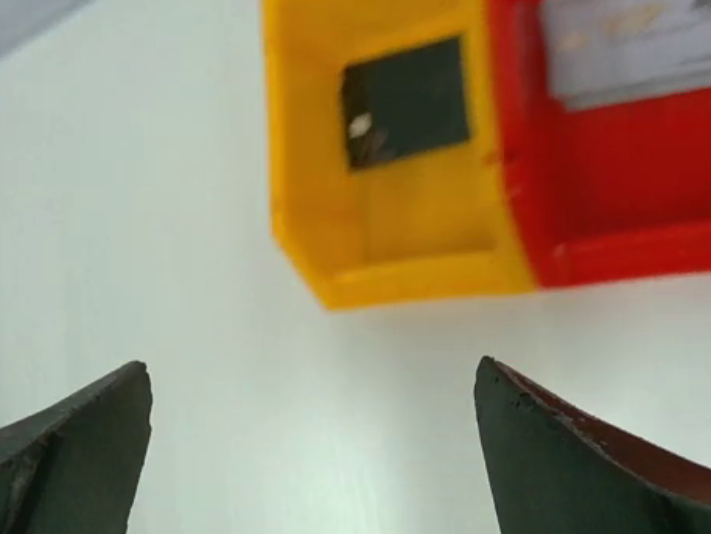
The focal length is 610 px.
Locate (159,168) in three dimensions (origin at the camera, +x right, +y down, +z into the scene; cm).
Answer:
(-15.2, -7.6, 47.0)

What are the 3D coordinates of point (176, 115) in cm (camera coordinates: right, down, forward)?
(-13.7, -11.6, 46.6)

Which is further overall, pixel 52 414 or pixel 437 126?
pixel 437 126

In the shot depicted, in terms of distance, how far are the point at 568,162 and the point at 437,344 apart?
12.0cm

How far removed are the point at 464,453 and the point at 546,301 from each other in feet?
0.313

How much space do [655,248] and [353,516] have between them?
0.750 feet

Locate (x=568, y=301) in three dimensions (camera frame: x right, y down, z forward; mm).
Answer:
(110, 18, 319)

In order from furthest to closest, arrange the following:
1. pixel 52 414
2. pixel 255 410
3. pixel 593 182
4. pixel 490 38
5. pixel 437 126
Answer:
pixel 255 410 → pixel 437 126 → pixel 593 182 → pixel 490 38 → pixel 52 414

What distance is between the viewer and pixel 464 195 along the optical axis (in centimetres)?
34.6

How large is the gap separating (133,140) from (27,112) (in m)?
0.154

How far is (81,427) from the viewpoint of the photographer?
0.330 feet

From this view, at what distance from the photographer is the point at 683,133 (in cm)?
29.6

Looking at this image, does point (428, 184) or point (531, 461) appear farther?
point (428, 184)

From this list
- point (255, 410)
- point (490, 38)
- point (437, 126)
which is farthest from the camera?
point (255, 410)

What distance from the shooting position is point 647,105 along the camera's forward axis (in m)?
0.305

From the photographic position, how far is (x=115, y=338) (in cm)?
47.8

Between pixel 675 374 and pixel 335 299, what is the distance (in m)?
0.177

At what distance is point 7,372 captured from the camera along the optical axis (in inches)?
21.45

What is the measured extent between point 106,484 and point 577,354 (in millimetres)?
259

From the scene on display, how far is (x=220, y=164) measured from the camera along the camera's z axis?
44.0 cm

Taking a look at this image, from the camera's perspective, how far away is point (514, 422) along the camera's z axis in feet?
0.398

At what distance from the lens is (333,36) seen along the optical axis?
347mm

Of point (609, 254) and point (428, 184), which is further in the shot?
point (428, 184)
